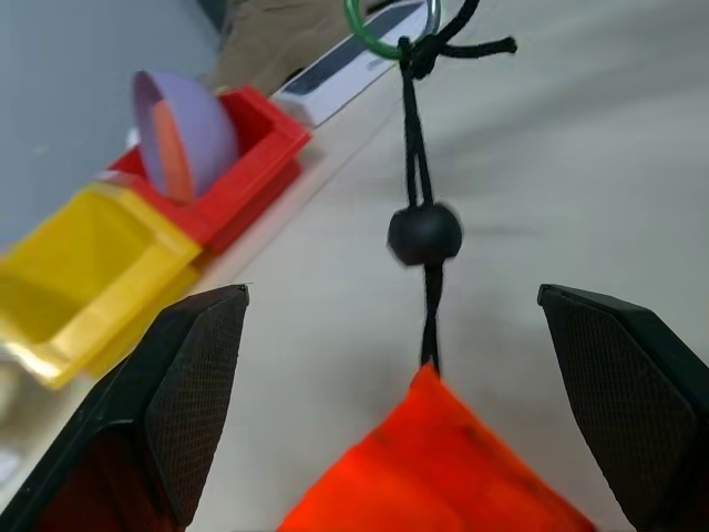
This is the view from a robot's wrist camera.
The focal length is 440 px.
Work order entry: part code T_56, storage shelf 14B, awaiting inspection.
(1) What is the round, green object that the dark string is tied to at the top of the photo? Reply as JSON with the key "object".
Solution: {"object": "ring"}
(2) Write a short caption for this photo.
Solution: Gripper above a corded pouch
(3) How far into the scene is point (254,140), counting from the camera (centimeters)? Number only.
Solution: 36.4
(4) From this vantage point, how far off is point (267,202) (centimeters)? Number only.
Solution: 34.3
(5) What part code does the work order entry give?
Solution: T_56
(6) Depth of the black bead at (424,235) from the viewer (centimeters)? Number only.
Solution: 10.7
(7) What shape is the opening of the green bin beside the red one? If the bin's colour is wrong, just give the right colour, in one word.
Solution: Yellow
